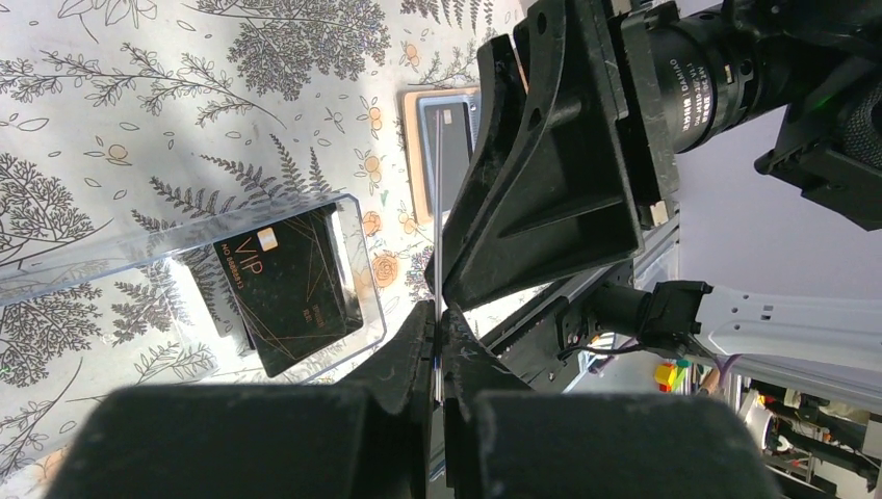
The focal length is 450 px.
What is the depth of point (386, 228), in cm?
34.9
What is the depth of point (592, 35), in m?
0.152
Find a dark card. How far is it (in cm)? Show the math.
Position in the image: (280, 259)
Endpoints: (272, 224), (315, 352)
Size in pixels = √((315 − 272)² + (352 − 224)²) = 135 px
Actual size ≈ 8.0 cm
Depth = focal length × actual size ÷ size in pixels = 450 × 8.0 ÷ 135 = 26.7 cm
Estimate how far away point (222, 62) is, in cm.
25.2
